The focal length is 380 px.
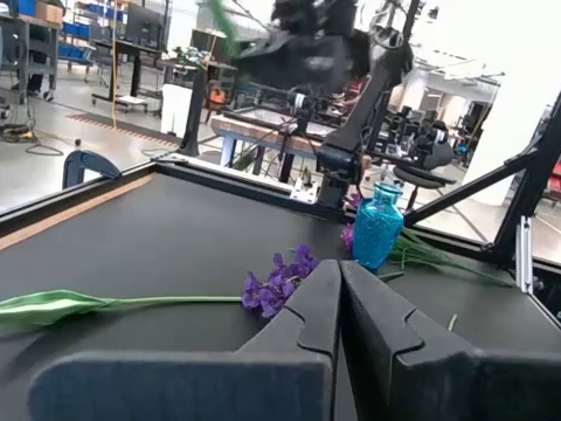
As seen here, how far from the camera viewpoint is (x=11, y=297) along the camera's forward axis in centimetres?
35.2

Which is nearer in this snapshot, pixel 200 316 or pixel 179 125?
pixel 200 316

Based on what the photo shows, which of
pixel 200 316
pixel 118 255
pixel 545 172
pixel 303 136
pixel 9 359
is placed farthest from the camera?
pixel 303 136

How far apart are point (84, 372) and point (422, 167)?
6.938 ft

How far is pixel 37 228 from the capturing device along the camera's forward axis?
472 millimetres

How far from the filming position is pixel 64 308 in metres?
0.335

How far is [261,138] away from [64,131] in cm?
292.4

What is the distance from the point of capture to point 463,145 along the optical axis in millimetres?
4245

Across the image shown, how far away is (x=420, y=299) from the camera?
0.514 metres

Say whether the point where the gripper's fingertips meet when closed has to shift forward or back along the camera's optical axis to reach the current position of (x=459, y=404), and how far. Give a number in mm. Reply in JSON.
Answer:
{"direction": "back", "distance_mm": 68}

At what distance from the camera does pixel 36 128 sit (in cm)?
377.6

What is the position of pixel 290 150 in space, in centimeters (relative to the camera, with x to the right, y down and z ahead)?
(4.9, -27.6, 174.8)

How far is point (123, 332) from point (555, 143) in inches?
29.06

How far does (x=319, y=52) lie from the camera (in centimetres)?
44.3

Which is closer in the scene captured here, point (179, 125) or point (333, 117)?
point (333, 117)

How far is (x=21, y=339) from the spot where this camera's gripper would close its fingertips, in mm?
309

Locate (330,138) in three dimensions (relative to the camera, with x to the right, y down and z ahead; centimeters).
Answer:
(9.6, -13.7, 72.2)

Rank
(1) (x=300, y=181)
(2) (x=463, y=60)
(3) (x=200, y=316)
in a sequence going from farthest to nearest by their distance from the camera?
1. (2) (x=463, y=60)
2. (1) (x=300, y=181)
3. (3) (x=200, y=316)

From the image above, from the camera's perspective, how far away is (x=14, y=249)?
1.390 ft

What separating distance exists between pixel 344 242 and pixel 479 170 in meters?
4.231

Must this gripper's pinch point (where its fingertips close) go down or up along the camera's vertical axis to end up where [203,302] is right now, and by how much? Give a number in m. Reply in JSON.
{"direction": "down", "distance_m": 0.077}

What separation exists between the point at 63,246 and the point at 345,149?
0.476 metres

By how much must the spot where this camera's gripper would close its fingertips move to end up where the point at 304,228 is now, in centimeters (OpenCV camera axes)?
(2.5, 1.2, 56.2)

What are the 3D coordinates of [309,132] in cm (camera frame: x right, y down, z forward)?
(13.8, -36.6, 178.4)

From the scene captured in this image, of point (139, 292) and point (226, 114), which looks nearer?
point (139, 292)

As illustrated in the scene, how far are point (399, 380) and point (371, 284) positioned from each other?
2.9cm

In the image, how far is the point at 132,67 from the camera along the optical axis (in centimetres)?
486.4
